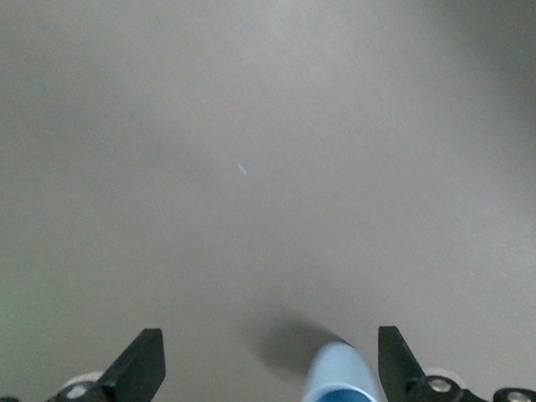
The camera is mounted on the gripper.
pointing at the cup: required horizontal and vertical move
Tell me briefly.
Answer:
Correction is 0.063 metres to the right and 0.111 metres down.
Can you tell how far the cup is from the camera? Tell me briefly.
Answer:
About 0.336 metres from the camera.
